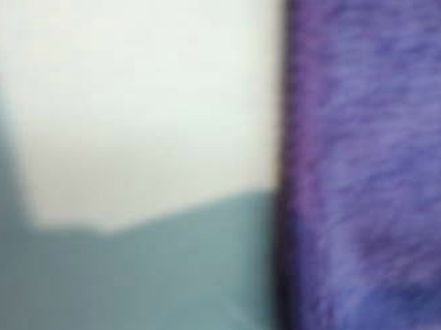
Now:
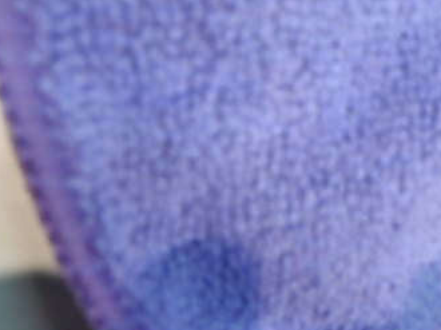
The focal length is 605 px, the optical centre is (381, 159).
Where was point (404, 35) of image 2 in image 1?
out of view
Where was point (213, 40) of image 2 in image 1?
out of view
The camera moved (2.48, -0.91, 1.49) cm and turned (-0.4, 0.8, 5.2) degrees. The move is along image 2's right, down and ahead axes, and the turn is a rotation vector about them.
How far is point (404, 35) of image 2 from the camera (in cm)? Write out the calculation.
Same point in image 1: out of view, so can't triangulate
Depth by eye ≈ 8.1 cm
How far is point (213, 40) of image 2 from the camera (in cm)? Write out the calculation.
Same point in image 1: out of view, so can't triangulate
Depth by eye ≈ 6.8 cm
